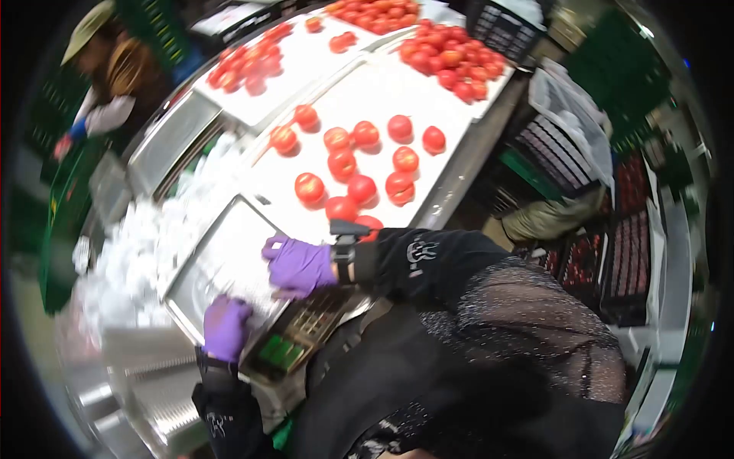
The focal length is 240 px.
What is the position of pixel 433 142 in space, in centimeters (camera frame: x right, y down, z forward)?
(17.0, -22.6, 55.7)

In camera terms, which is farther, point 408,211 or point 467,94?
point 467,94

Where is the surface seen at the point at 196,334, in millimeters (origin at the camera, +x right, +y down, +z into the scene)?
(-362, 221, 368)

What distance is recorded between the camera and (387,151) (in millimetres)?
598

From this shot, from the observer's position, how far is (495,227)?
1444 mm

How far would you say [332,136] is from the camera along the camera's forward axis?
0.535 metres

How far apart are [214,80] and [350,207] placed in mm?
639

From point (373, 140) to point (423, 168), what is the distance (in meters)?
0.148

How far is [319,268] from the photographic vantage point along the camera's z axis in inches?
13.60

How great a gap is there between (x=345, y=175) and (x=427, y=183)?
0.202 metres

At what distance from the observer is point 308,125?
1.805 ft

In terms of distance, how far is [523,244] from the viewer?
129.1cm

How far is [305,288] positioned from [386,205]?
0.953 feet

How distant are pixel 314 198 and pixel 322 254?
19.6 cm

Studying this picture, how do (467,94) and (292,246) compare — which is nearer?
(292,246)

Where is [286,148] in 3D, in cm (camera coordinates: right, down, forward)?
(-19.8, -20.4, 53.4)

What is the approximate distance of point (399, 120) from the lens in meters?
0.558

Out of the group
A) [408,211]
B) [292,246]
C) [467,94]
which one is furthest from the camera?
[467,94]

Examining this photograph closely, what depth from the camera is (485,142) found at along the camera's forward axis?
661mm

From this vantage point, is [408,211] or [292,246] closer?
[292,246]

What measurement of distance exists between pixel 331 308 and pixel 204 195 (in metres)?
0.423

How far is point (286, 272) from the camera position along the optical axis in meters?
0.340

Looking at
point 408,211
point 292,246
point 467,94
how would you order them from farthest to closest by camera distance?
point 467,94 > point 408,211 > point 292,246
